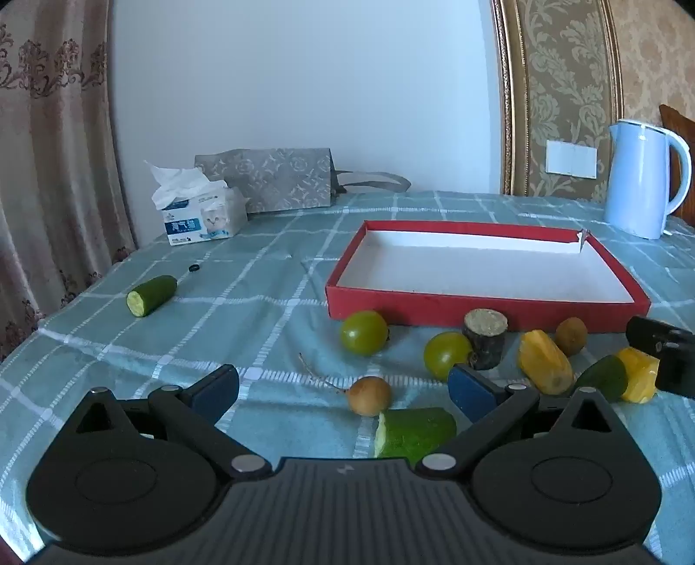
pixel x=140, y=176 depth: 95.4 cm
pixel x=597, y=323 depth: 22.5 cm
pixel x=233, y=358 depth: 25.3 cm
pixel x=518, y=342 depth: 24.1 cm
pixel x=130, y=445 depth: 5.7 cm
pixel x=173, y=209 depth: 49.9 cm
